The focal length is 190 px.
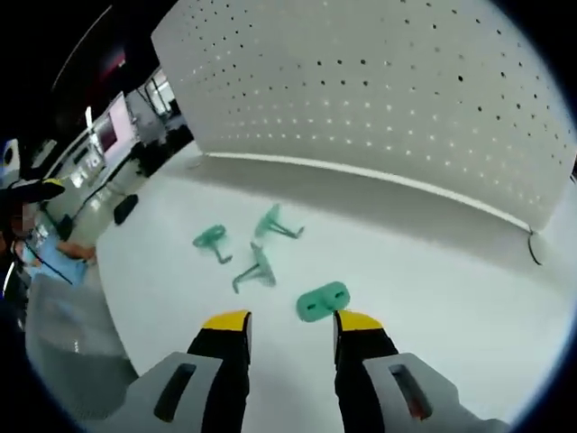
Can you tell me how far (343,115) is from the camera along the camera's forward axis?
0.645ft

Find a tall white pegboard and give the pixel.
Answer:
(379, 99)

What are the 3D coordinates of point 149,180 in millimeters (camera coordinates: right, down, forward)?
(-447, -133, 467)

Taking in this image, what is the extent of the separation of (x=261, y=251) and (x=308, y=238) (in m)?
0.05

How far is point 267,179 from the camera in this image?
285 mm

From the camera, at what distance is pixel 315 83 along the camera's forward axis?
17.8cm

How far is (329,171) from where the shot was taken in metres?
0.26

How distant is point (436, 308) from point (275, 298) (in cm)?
14.8

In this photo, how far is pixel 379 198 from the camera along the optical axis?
0.698 feet

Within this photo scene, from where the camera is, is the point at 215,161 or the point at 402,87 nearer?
the point at 402,87

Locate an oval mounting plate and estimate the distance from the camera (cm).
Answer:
(321,301), 15.0 cm

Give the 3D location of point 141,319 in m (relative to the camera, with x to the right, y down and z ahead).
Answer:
(-0.197, 0.126, 0.167)

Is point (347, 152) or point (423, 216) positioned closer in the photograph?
point (423, 216)

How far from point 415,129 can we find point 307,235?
0.562 feet

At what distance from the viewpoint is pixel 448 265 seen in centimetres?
13.7

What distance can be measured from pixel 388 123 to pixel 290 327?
22.9 cm

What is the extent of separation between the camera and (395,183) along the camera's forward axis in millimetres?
222

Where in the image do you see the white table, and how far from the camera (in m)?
(433,271), 0.140 m

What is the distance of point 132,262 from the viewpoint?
9.55 inches

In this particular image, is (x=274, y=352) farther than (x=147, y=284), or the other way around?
(x=147, y=284)
